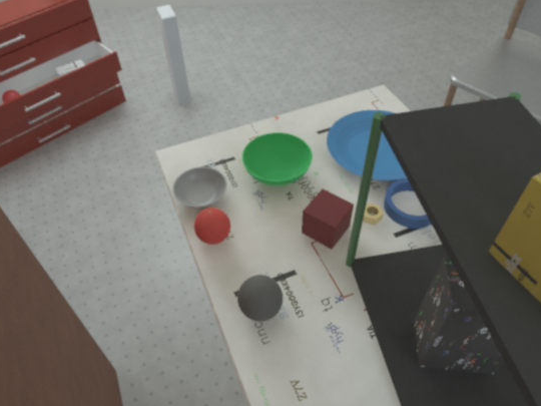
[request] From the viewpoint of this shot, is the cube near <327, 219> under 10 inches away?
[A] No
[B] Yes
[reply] A
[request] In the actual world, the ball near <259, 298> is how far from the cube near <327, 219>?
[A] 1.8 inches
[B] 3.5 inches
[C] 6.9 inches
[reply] C
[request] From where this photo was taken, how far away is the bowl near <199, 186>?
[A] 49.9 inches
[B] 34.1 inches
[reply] B
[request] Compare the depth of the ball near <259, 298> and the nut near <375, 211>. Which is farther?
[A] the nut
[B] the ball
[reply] A
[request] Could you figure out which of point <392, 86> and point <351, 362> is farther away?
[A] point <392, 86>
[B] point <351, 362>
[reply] A
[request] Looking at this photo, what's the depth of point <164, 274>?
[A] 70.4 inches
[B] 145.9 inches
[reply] A
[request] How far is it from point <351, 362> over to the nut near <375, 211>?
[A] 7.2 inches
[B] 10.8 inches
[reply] B
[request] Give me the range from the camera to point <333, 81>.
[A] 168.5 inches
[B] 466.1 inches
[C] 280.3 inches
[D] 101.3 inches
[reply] D
